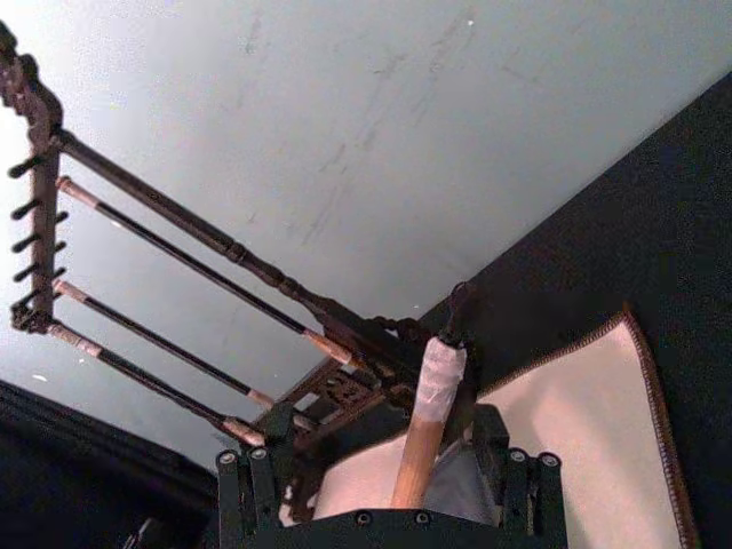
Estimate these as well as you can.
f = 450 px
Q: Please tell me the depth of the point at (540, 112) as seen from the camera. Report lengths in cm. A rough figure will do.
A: 34cm
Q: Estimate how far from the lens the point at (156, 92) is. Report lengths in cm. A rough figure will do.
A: 41cm
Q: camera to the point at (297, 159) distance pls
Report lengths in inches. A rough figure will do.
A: 17in
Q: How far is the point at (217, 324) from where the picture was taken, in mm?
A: 647mm
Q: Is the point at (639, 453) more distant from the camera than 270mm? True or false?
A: false
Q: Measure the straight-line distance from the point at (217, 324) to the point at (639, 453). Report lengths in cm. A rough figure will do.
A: 56cm
